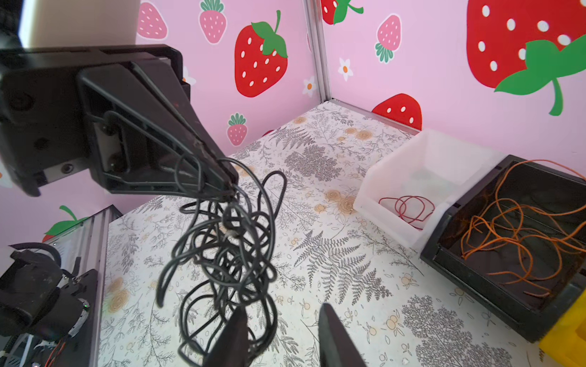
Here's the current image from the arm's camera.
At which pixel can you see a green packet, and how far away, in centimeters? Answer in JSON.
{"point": null, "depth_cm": null}

Where in the image can you see a black bin? Answer in JSON.
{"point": [481, 288]}

